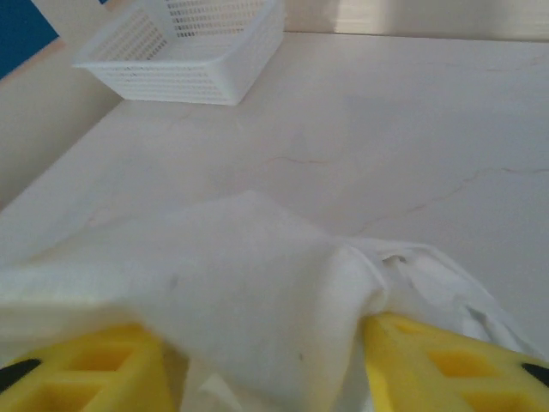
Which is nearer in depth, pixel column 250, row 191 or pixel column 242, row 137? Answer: pixel column 250, row 191
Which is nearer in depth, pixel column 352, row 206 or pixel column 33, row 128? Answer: pixel column 352, row 206
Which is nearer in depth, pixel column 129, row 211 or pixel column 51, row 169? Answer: pixel column 129, row 211
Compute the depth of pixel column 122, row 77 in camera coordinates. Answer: Somewhere near 55.4 centimetres.
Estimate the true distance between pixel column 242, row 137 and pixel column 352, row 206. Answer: It's about 20.4 centimetres.
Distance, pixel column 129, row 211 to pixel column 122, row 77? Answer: Around 24.4 centimetres, point to point.
